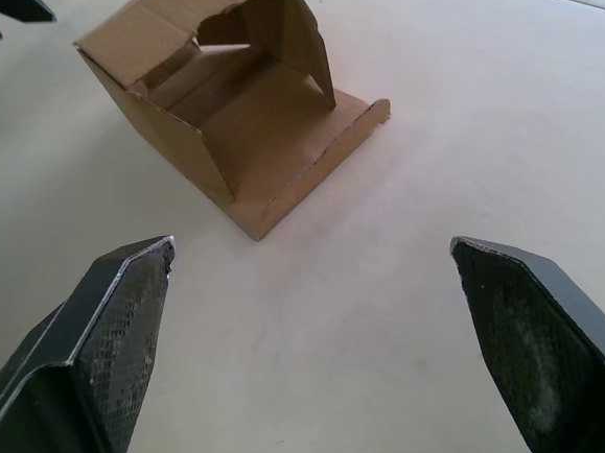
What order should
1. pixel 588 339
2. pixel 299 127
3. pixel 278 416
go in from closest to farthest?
pixel 588 339 → pixel 278 416 → pixel 299 127

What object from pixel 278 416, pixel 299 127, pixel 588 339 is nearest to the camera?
pixel 588 339

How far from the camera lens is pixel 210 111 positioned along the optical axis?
0.268m

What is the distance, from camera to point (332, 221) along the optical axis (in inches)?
8.20

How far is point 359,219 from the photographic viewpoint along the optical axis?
205 millimetres

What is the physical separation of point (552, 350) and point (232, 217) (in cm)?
17.5

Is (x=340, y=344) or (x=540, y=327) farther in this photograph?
(x=340, y=344)

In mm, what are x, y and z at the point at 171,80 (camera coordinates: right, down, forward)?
(-96, -106, 294)

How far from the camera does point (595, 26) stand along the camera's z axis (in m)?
0.233

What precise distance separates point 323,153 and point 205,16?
0.304 feet

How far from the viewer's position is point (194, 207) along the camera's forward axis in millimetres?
232

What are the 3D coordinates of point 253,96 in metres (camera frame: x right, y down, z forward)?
(-0.032, -0.084, 0.265)

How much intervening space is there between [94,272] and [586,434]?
8.4 cm

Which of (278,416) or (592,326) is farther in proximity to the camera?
(278,416)

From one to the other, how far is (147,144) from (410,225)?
177 mm

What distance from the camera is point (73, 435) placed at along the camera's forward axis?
0.059 metres

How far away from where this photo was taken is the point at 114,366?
66 mm

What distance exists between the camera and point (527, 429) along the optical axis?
0.240ft

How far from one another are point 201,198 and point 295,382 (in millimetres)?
116

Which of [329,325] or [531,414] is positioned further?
[329,325]

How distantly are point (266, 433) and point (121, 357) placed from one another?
114mm

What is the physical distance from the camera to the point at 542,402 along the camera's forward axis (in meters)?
0.069

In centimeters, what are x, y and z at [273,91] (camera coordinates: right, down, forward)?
(-1.9, -8.7, 26.3)
